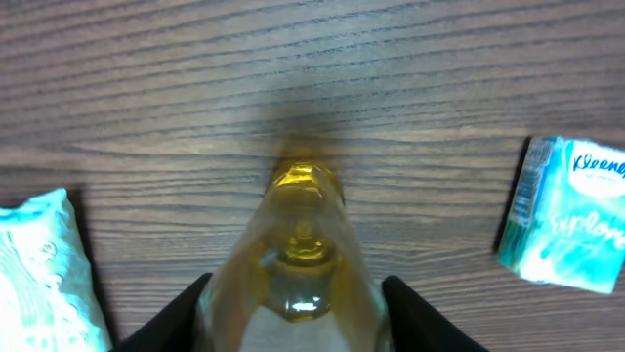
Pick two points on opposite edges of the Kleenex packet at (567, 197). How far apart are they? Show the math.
Physical size: about 7.5 cm
Edges: (554, 284), (577, 139)
Size in the image = sqrt((577 - 554)^2 + (284 - 139)^2) = 147 px
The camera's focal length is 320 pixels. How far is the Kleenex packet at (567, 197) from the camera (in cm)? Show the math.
Depth = focal length * physical size / size in the image = 320 * 7.5 / 147 = 16.3 cm
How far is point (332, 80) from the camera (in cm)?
17.2
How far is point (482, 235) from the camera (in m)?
0.187
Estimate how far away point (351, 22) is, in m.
0.167
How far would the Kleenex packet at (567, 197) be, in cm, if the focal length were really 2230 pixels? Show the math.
Depth = focal length * physical size / size in the image = 2230 * 7.5 / 147 = 113.8 cm
